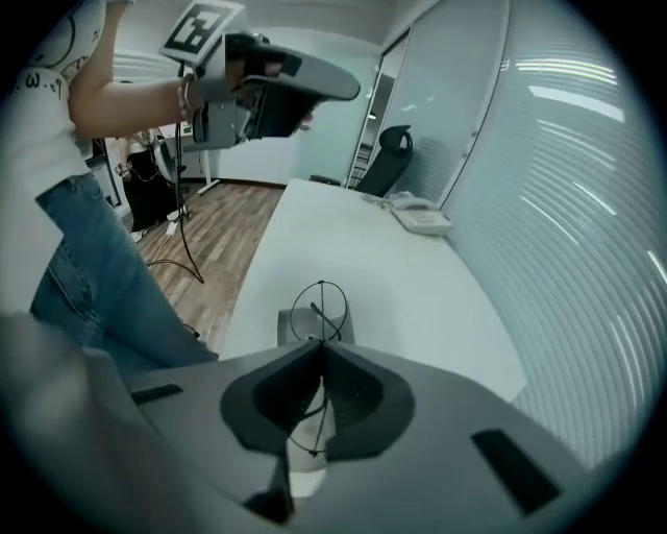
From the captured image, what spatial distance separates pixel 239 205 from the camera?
1842mm

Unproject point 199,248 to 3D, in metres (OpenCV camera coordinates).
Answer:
(-1.238, -0.162, 1.221)

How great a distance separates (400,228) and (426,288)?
0.245 metres

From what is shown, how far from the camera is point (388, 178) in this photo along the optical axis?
29.99 inches

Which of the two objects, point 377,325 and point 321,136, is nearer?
point 377,325

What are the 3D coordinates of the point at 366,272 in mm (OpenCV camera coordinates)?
(69, 13, 308)

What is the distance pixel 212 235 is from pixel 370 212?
160.9 cm

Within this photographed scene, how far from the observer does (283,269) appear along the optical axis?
269 millimetres

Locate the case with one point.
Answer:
[297, 326]

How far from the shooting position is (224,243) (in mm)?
1337

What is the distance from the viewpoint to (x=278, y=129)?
14.0 cm

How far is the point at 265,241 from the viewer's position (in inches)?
12.11

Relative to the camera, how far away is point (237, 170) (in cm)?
216.1

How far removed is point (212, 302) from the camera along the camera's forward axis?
3.075ft

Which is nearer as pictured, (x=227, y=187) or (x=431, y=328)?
(x=431, y=328)

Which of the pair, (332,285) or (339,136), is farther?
(339,136)

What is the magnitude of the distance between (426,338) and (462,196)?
581 millimetres

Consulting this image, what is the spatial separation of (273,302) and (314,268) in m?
0.098
